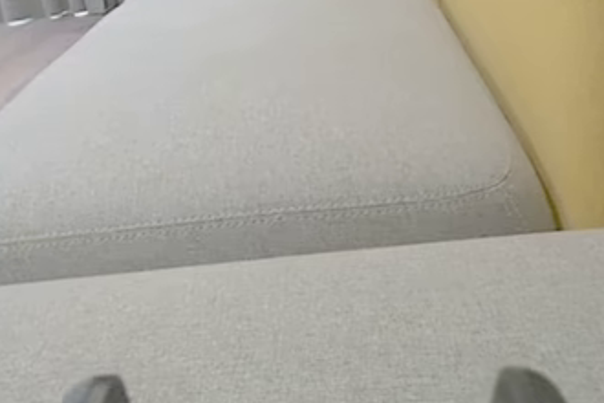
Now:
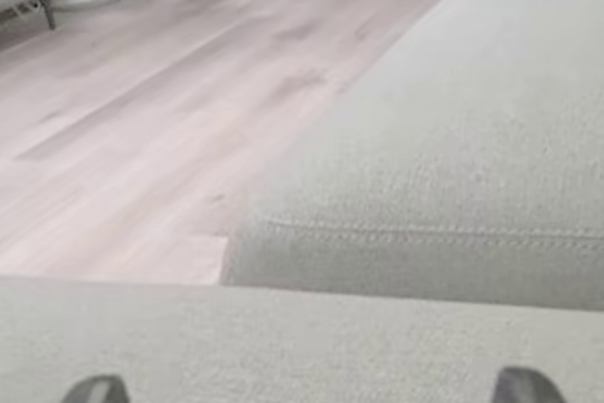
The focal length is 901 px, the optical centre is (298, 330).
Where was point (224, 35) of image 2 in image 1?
out of view
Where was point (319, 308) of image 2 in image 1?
out of view
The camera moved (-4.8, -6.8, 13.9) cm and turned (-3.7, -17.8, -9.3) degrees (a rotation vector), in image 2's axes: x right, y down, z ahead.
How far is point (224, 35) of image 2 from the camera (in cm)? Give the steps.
In image 1: out of view, so can't triangulate
Depth ≈ 267.2 cm
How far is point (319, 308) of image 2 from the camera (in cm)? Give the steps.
In image 1: out of view, so can't triangulate
Depth ≈ 43.4 cm
